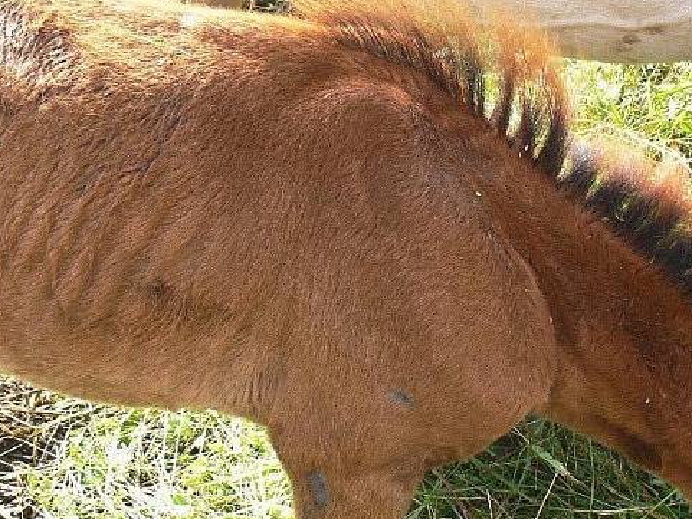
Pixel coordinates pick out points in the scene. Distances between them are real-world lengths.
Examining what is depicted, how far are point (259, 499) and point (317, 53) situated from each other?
4.64 ft

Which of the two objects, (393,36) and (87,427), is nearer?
(393,36)

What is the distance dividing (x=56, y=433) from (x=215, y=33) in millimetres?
1608

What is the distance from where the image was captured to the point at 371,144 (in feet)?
7.50

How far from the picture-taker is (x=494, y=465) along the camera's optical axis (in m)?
3.22

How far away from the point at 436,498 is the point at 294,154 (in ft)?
4.29

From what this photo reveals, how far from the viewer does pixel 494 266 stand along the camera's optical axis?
7.42ft

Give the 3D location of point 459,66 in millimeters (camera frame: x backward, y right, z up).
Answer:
(-2398, 248, 421)

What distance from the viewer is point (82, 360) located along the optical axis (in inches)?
94.2

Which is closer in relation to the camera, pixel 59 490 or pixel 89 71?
pixel 89 71

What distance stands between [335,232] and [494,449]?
1.27 m

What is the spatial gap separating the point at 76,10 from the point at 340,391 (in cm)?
100

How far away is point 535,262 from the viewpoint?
2310 millimetres

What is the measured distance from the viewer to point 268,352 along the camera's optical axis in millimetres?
2323

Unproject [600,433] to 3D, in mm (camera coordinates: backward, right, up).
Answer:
(-2509, 576, -394)

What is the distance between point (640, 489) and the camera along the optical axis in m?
3.18

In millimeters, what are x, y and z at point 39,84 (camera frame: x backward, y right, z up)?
(-2252, -636, 364)

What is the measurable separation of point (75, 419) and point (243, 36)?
1597 mm

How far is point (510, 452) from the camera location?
10.7 feet

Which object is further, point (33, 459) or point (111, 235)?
point (33, 459)

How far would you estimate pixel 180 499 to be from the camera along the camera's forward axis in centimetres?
321
